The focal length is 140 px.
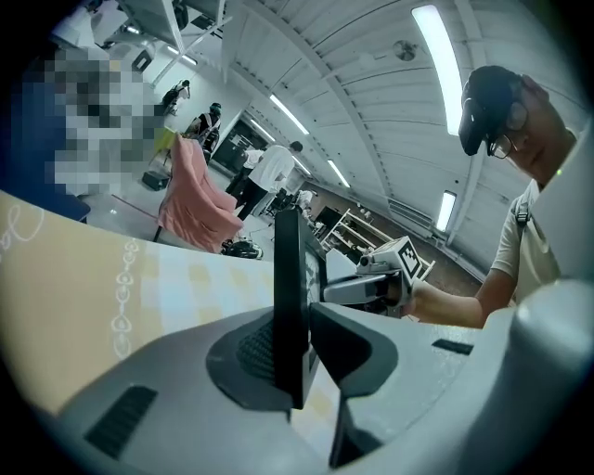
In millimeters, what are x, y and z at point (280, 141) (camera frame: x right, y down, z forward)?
(-648, -3528, 4470)

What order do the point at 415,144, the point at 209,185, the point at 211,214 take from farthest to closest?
the point at 415,144, the point at 209,185, the point at 211,214

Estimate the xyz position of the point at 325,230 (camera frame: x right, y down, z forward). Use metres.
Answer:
(0.932, -0.324, 4.941)

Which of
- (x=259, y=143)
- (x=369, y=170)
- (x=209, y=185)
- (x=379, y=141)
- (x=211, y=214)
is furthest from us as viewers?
(x=259, y=143)

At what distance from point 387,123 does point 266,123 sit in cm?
395.5

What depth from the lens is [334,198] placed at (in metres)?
5.140

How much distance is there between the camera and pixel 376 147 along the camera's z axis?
231.4cm

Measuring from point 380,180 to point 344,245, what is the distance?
2.246 m

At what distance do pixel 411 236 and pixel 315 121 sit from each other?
157.19 inches

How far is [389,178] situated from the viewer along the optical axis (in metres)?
2.893

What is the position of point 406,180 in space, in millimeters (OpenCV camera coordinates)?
(2288, -1270, 2481)

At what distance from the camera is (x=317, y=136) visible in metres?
3.348

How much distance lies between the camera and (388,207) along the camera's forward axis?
3.651 meters

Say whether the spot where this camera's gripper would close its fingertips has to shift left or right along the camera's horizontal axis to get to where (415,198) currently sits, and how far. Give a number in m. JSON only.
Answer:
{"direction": "right", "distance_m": 2.709}

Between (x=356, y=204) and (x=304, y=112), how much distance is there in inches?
126.48

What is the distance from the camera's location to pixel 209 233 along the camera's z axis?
962 millimetres

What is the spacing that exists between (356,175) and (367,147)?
1.610m

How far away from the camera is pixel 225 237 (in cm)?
104.1

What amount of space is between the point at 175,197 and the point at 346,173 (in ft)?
14.678

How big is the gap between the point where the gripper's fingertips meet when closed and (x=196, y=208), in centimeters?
101.2

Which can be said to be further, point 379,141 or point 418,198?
point 418,198

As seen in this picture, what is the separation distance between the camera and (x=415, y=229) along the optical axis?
338.7cm

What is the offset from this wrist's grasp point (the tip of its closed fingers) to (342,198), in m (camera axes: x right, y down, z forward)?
(1.615, -1.592, 4.881)

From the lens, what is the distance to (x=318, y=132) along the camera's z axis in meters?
3.119

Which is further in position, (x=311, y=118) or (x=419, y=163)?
(x=311, y=118)

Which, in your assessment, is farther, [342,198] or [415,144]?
[342,198]
